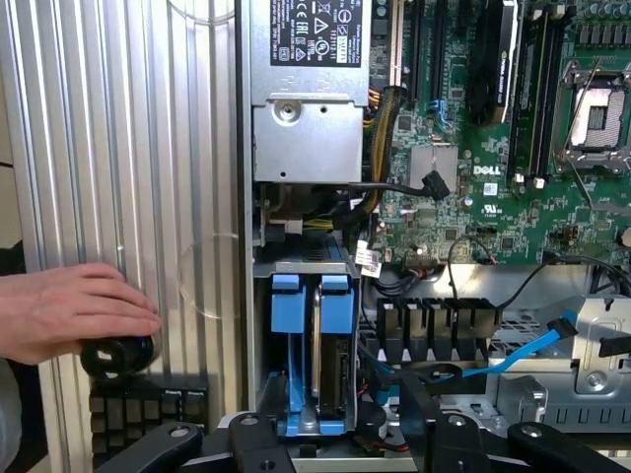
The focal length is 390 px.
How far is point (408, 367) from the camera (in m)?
0.306
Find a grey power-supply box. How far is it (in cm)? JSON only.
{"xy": [307, 99], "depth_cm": 21.9}
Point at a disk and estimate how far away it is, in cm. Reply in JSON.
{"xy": [330, 368], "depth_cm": 26.7}
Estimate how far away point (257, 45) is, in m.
0.213
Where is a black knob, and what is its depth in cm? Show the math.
Position in the image: (119, 356)
Opposite edges: (81, 361), (156, 355)
Size in pixels = √((156 - 81)² + (361 - 355)²) = 75 px
Physical size ≈ 7.2 cm
Distance from the camera = focal length × physical size / size in pixels = 390 × 7.2 / 75 = 37.4 cm
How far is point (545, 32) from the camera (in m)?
0.333
